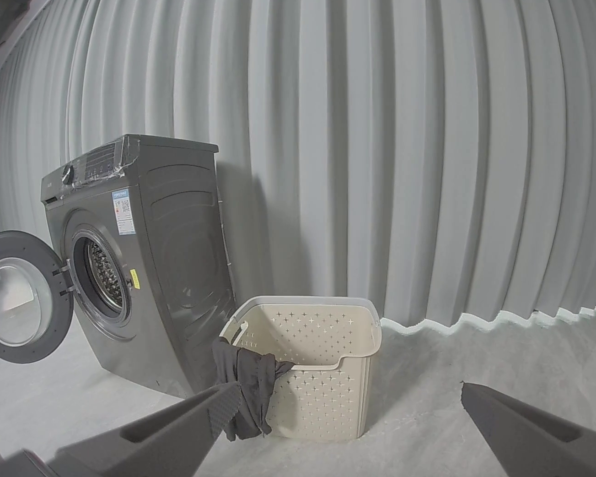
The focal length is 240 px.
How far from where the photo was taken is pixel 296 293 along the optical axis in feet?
3.76

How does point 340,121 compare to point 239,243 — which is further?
point 239,243

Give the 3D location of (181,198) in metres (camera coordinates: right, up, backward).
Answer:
(-0.361, 0.125, -0.719)

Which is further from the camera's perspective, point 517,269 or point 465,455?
point 517,269

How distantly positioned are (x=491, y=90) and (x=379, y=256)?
0.88 metres

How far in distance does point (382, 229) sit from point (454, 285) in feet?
1.41

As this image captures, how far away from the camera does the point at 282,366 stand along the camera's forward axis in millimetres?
465

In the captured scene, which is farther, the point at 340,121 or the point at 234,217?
the point at 234,217

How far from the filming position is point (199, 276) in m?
0.79

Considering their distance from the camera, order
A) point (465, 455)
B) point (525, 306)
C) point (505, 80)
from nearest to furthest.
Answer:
point (465, 455), point (505, 80), point (525, 306)

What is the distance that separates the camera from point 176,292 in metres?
0.68

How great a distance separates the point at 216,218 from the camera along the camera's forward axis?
35.47 inches

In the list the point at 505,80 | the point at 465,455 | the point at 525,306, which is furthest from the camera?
the point at 525,306

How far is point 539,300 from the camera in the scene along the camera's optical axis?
2.670ft

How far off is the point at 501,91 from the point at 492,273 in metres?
0.83

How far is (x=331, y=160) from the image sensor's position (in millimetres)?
910

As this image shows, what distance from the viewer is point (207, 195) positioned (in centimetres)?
84.8

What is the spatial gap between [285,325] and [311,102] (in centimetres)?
85.0

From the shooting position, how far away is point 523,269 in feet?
2.68

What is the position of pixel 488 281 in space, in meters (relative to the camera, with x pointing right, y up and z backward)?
(0.889, -0.189, -0.878)

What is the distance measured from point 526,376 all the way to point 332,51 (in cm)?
149.0

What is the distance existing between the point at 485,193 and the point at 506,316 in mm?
682

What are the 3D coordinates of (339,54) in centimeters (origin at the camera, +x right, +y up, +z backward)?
(13.1, 73.7, -81.7)
